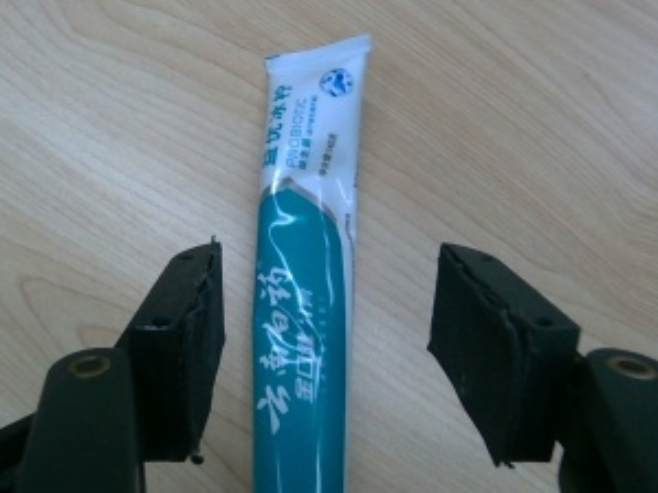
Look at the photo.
Checking: how far is the toothpaste tube located at [304, 282] from my camera right now, in cm?
16.4 cm.

what is distance of pixel [533, 337] to the camera
I need it in cm.
7.2 cm.

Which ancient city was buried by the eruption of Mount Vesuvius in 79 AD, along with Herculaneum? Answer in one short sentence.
The city was Pompeii.

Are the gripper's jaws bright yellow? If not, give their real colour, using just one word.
Black

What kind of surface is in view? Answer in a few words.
A light wood-grain surface

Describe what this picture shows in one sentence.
A teal and white tube with Chinese writing lies on a wood-grain surface between two dark gripper jaws.

Of pixel [579, 256] and pixel [232, 443], which is a longer way from the camera?
Pixel [579, 256].

